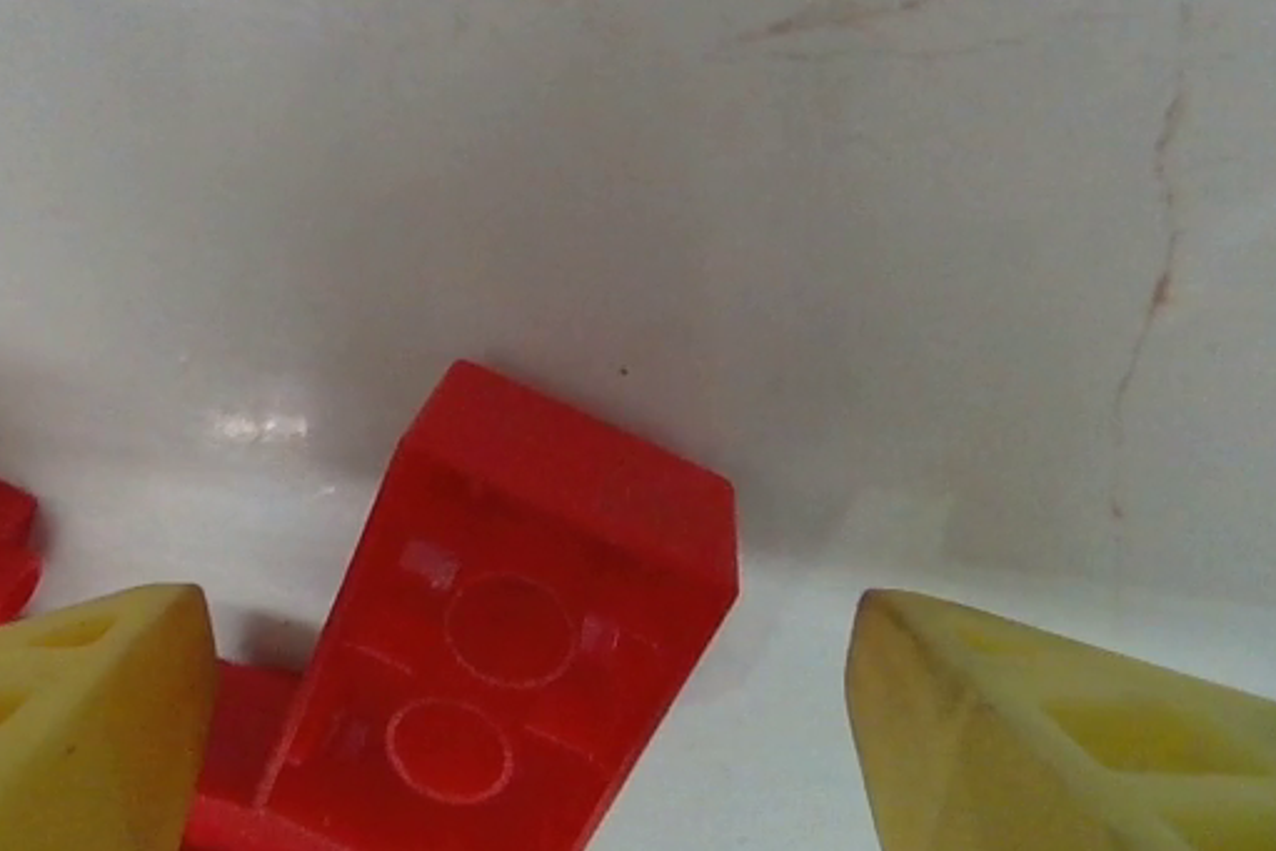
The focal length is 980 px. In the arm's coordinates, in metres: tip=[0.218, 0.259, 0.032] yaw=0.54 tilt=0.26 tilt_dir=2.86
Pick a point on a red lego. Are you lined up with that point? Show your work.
Red lego: pixel (513, 650)
Spot straight below the gripper: (533, 637)
Error right in the picture ≈ -0.001 m
Error up in the picture ≈ 0.001 m
Picture right, in the arm's axes = (cos(yaw), sin(yaw)) = (cos(0.54), sin(0.54)) = (0.858, 0.514)
Picture up, in the arm's axes = (-sin(yaw), cos(yaw)) = (-0.514, 0.858)
Move = error right × picture right + error up × picture up = -0.001 × (0.858, 0.514) + 0.001 × (-0.514, 0.858) = (-0.001, 0.000) m
Target = tip + move = (0.218, 0.259) + (-0.001, 0.000) = (0.217, 0.259) m
Length of the move = √((-0.001)² + 0.000²) = 0.001 m
Lined up (within 0.02 m)? 0.001 < 0.02, so yes
